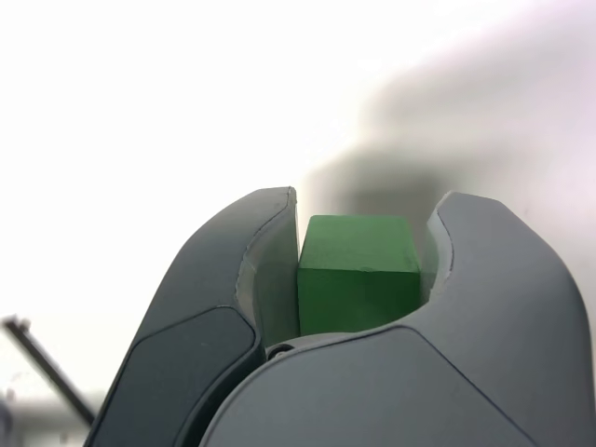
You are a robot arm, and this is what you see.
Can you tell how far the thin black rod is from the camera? 0.310 m or so.
